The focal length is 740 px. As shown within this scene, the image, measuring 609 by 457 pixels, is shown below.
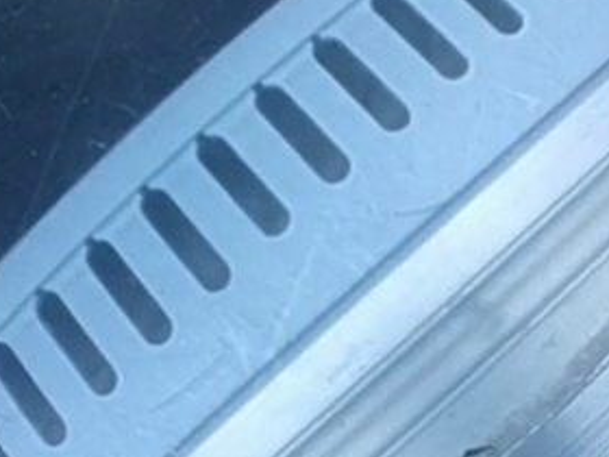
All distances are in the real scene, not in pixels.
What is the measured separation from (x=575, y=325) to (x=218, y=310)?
4.9 cm

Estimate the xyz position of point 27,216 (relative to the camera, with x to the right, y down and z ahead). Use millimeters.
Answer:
(-42, -3, 106)

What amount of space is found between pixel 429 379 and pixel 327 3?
0.06 meters

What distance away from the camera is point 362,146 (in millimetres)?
102

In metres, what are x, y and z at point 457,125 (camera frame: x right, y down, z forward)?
(0.021, -0.015, 0.101)

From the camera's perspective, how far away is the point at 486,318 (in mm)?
96

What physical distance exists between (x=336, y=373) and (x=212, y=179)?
32 millimetres

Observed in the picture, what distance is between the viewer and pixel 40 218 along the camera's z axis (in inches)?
4.18

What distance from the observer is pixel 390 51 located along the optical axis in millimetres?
104

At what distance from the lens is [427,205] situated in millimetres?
100

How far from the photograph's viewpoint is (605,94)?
0.10 meters

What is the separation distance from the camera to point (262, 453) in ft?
0.32

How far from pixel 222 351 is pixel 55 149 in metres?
0.04

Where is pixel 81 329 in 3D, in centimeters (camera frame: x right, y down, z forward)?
(-3.2, 1.4, 10.3)

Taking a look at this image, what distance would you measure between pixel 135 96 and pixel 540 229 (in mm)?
61

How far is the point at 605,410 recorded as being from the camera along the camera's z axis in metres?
0.09

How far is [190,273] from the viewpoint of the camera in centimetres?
10.2

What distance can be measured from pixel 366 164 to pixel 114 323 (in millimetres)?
42
